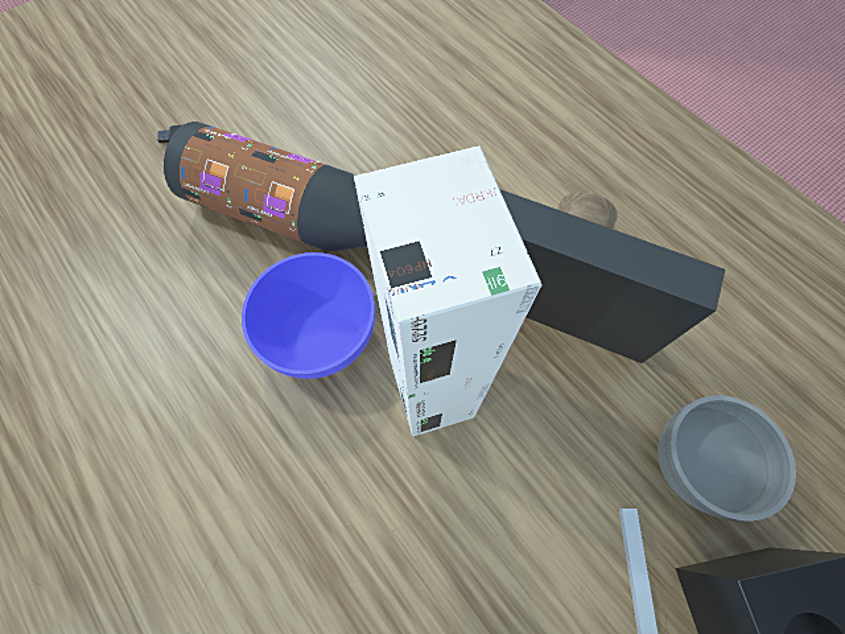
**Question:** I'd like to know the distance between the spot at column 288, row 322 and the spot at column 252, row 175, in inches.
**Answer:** 4.6

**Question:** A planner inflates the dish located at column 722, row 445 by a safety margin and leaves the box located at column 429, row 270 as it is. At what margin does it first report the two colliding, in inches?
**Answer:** 5.2

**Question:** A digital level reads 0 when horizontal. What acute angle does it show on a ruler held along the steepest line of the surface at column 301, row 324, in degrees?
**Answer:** 0

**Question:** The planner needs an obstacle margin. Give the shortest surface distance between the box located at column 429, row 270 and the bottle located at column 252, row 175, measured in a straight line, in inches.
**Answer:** 2.9

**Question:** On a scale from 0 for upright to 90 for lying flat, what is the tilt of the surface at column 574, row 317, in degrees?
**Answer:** 0

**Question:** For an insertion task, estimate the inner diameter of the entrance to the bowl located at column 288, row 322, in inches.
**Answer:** 3.6

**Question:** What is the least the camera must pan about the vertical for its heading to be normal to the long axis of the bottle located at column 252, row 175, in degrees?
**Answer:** 22

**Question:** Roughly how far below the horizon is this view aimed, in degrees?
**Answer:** 67

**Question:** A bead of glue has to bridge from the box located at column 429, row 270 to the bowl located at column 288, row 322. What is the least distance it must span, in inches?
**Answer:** 0.6

